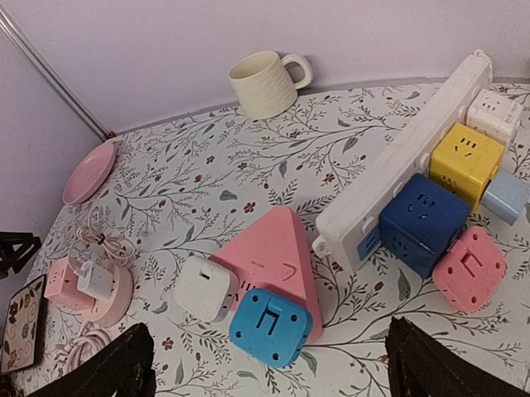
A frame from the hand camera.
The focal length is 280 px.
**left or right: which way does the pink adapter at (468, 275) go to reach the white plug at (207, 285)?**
Left.

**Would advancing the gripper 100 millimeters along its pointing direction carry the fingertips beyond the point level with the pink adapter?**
Yep.

